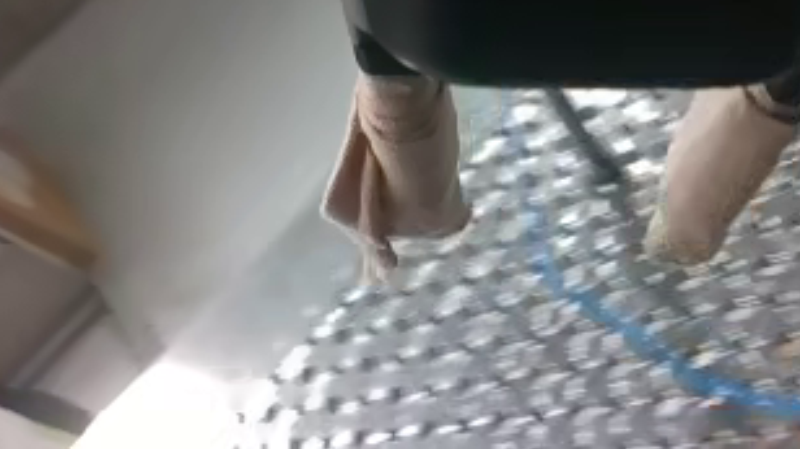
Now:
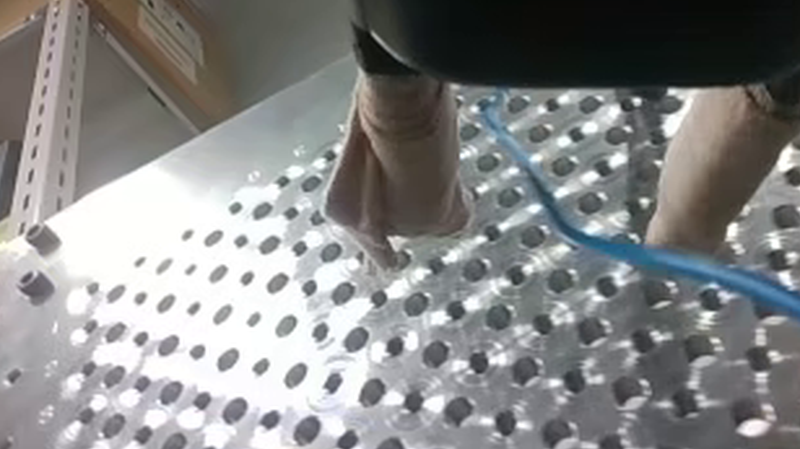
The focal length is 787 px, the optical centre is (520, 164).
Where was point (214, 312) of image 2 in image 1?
out of view
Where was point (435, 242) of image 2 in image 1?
[488, 362]
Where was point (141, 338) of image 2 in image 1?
out of view
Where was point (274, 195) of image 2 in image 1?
[309, 359]
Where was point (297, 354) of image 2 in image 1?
out of view
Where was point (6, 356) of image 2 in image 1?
out of view
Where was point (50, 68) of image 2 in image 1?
out of view
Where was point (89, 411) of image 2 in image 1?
out of view
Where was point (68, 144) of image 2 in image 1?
out of view
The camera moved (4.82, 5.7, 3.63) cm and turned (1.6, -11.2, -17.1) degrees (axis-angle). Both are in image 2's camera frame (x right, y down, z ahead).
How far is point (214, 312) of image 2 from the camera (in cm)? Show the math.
Match in image 1: out of view, so can't triangulate
Depth ≈ 26.1 cm
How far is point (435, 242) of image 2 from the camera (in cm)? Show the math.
Match in image 1: (488, 362)
Lens distortion: small
Without the rotation = (488, 362) rotated by (-1.6, 11.2, 17.1) degrees = (580, 391)
Disparity in y = 391 − 242 = 149 px
Pixels from centre = 391 − 164 = 227 px
Depth = (focal length × move down − pixels from centre × move ahead) / disparity = (787 × 5.7 − 227 × 3.63) / 149 = (4485.9 − 824.01) / 149 = 3661.89 / 149 = 24.6 cm
